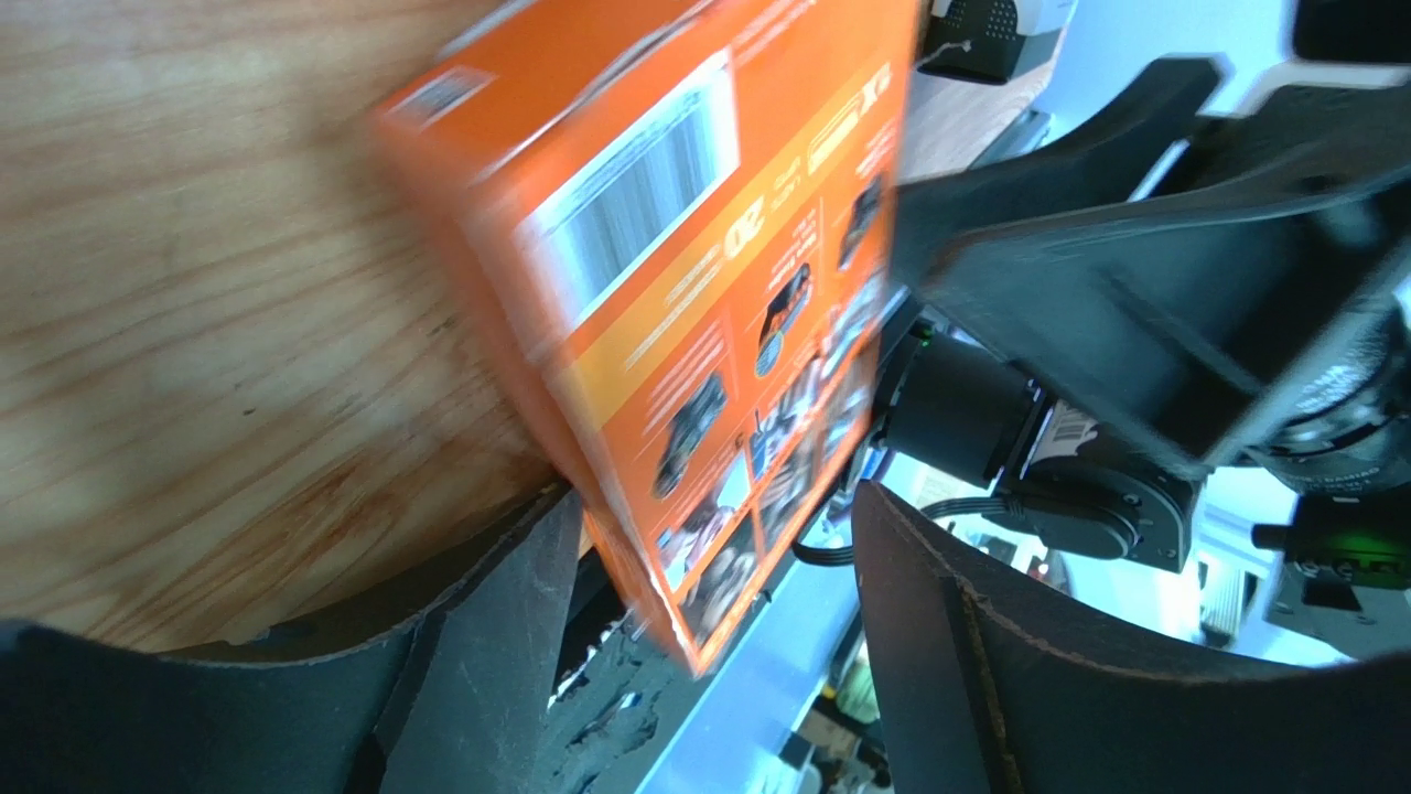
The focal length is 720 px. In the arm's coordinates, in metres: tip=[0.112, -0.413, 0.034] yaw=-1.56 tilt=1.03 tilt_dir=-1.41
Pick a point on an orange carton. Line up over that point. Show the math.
Orange carton: pixel (644, 145)
Spot straight below the gripper: (700, 489)
Offset right in the picture: about -0.011 m
Offset up in the picture: about 0.078 m
Picture right, in the arm's axes = (cos(yaw), sin(yaw)) = (cos(-1.56), sin(-1.56)) = (0.011, -1.000)
Picture up, in the arm's axes = (-sin(yaw), cos(yaw)) = (1.000, 0.011)
Move = offset right * picture right + offset up * picture up = -0.011 * (0.011, -1.000) + 0.078 * (1.000, 0.011) = (0.078, 0.012) m
New position = tip + move = (0.112, -0.413) + (0.078, 0.012) = (0.190, -0.401) m
Distance to move = sqrt(0.078^2 + 0.012^2) = 0.079 m
Lined up before the move (within 0.02 m)? 0.079 >= 0.02, so no
